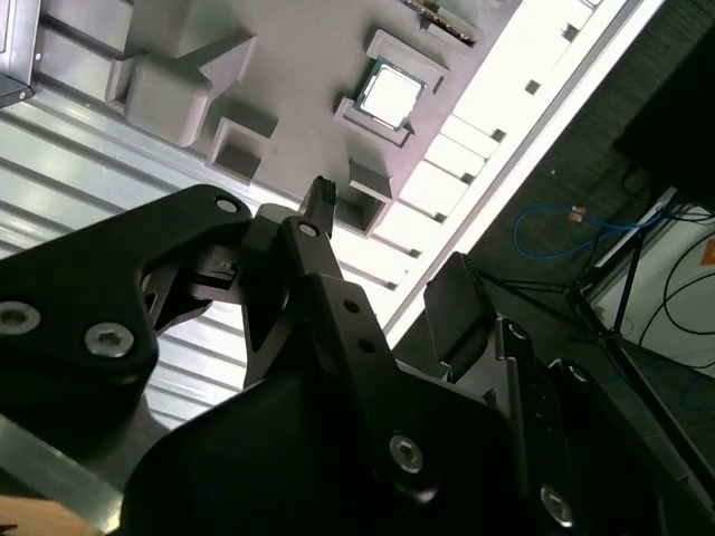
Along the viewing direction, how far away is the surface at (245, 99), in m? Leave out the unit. 0.313
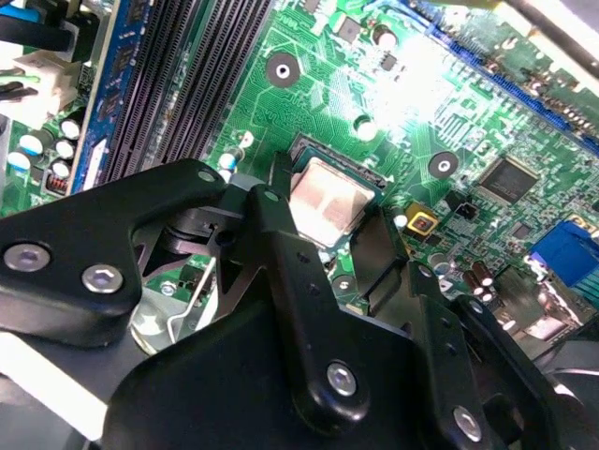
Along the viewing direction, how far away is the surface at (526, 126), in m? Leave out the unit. 0.144
